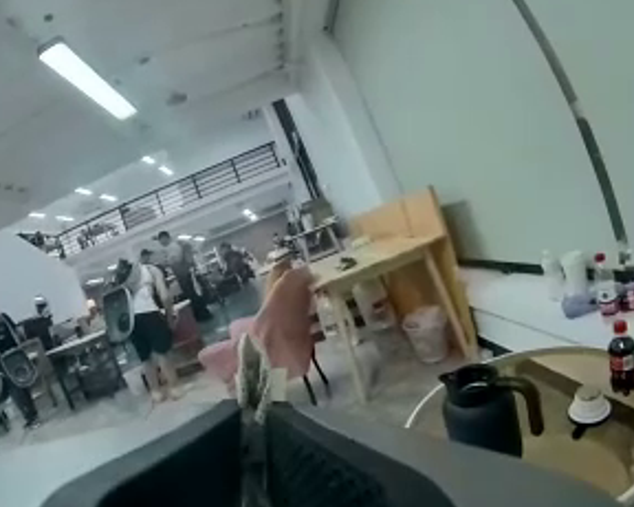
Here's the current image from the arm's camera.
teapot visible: true
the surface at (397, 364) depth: 2.2 meters
